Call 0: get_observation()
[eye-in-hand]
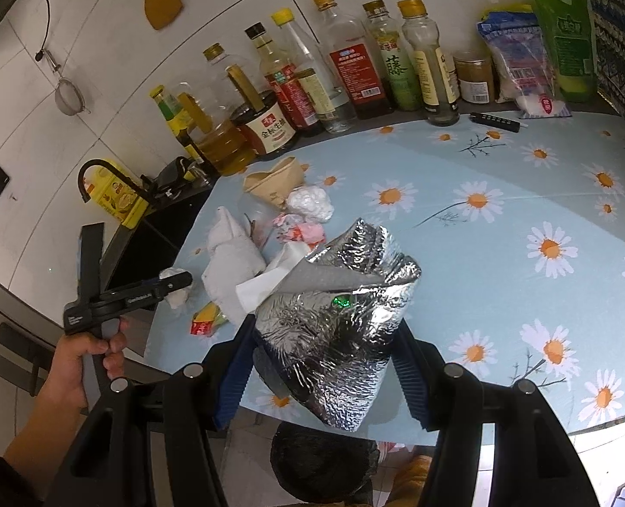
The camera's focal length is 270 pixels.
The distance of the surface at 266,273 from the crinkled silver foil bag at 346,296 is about 14.3 cm.
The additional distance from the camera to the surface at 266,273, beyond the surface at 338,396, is 13.9 cm.
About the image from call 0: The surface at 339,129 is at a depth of 44.1 cm.
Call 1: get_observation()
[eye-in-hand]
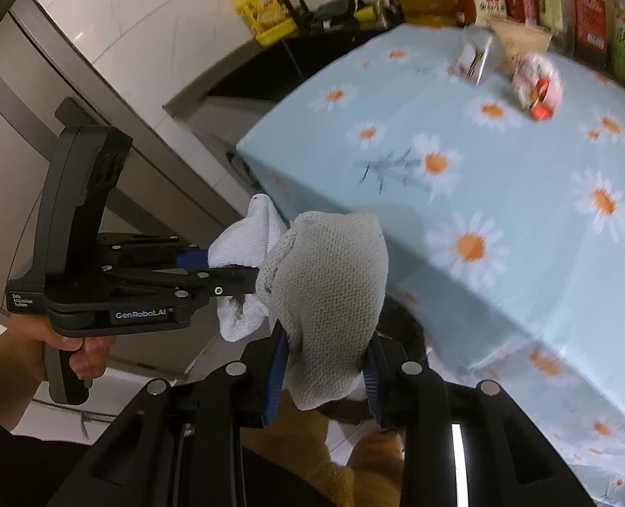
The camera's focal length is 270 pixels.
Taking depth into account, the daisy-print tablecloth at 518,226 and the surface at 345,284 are 12.6 cm apart.
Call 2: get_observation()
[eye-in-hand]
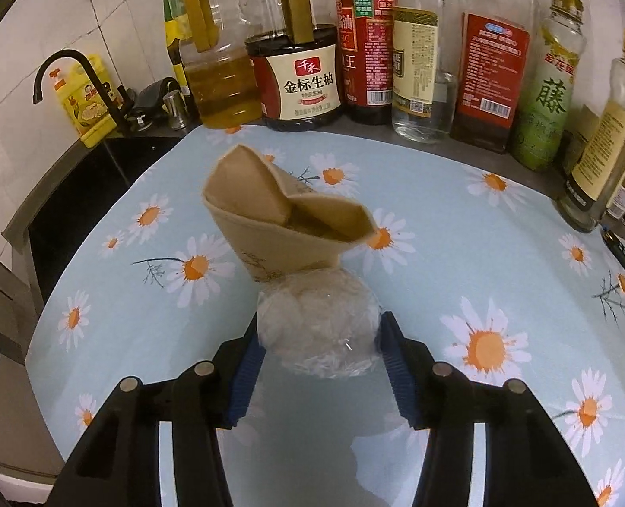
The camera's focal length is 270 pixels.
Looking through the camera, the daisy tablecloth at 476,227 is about 17.1 cm away.
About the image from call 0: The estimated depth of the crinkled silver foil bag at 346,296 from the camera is 10.8 cm.
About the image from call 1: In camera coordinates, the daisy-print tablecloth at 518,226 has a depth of 13.3 cm.
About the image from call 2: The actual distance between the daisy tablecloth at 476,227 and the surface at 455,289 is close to 5.9 cm.
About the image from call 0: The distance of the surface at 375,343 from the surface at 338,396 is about 2.8 cm.
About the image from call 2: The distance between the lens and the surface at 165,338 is 15.6 cm.
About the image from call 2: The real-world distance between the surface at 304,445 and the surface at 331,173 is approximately 20.6 cm.
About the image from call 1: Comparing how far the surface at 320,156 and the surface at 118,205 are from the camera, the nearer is the surface at 320,156.
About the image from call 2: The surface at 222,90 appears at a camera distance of 27.8 cm.
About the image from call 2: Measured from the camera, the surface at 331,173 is 22.5 cm away.
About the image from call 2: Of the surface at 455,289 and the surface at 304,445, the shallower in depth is the surface at 304,445.
